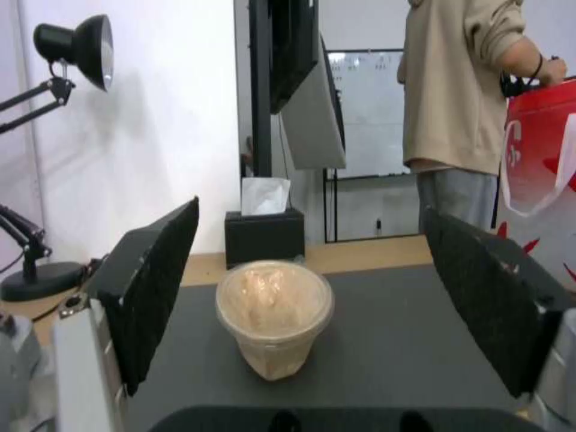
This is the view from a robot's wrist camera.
> camera to pixel <522, 234> distance pls
Use millimeters.
579
> Can you measure pixel <194, 92> to pixel <257, 243>? Use millimeters.
380
> Guess how far pixel <389, 299> is from the lens. Use millimeters.
548
> At what distance from the camera does pixel <374, 136> appear? Use millimeters.
3204
> distance camera pixel <257, 243>
Use millimeters.
736
> How far is pixel <246, 341> from me, looking through this camera? Use millimeters.
314
> How far is pixel <194, 92> from where the picture was taken? Use millimeters.
827
> Can you tell how far pixel <78, 126> is from the camera? Use millimeters.
795
